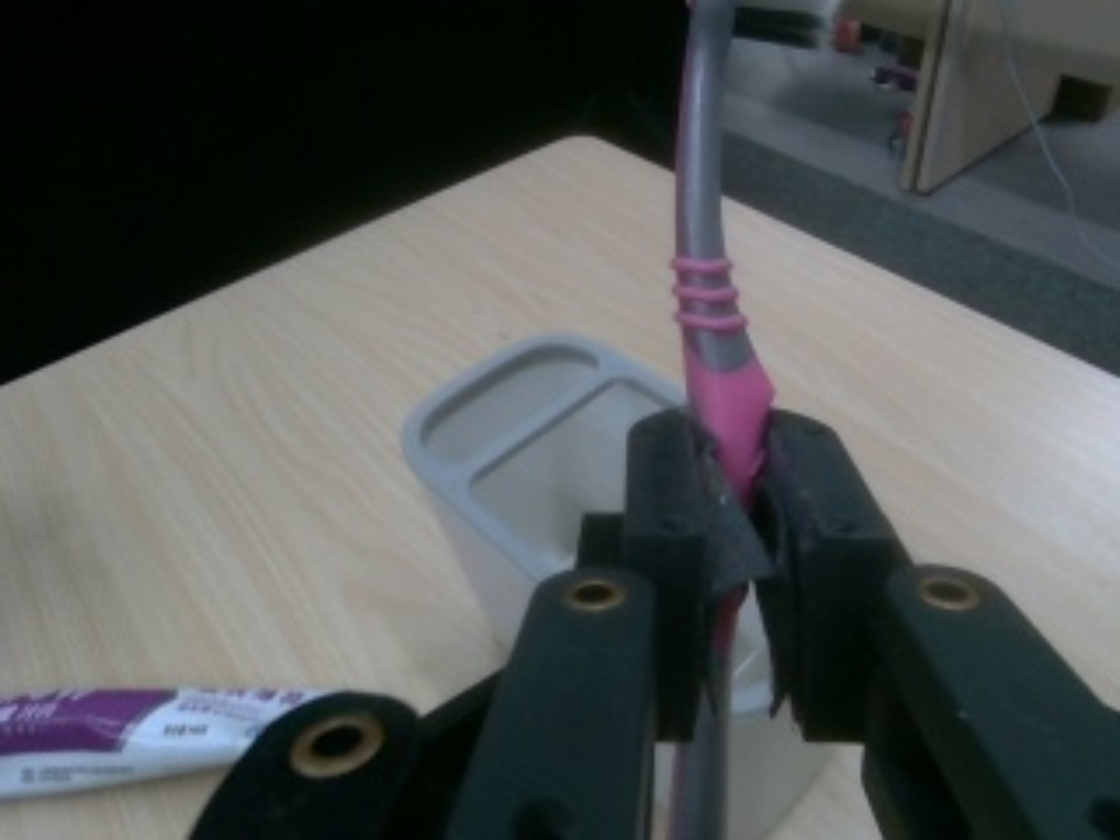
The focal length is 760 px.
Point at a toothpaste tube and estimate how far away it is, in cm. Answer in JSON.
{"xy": [33, 743], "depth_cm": 27.5}
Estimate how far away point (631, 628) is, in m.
0.065
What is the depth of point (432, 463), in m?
0.231
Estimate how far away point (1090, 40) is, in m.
1.386
